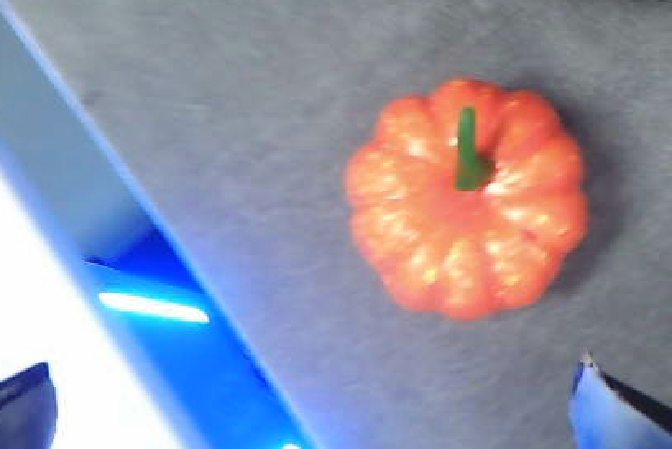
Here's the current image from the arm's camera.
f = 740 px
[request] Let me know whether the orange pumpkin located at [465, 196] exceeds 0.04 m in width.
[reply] Yes.
